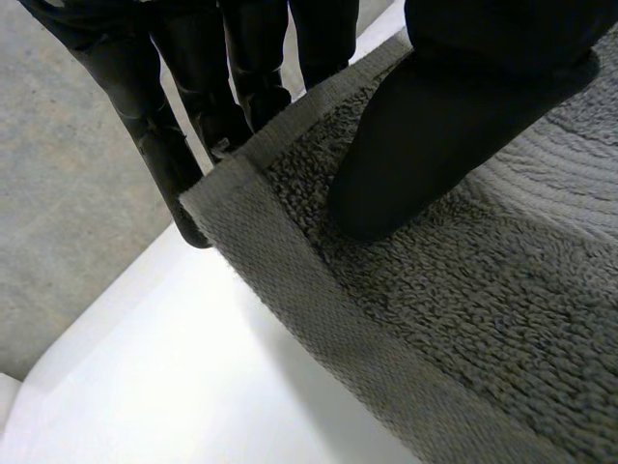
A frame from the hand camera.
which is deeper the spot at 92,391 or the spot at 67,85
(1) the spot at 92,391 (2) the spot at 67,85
2
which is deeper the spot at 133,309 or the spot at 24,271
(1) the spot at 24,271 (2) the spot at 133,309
1
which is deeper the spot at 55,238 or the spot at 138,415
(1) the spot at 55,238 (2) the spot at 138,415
1
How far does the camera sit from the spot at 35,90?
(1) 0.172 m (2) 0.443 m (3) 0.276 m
2
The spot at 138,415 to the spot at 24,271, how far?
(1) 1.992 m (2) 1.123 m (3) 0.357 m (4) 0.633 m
3
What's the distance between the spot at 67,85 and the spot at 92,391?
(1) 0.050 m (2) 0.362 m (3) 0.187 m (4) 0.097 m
2
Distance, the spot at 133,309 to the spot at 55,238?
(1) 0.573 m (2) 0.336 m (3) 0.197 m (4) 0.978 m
3
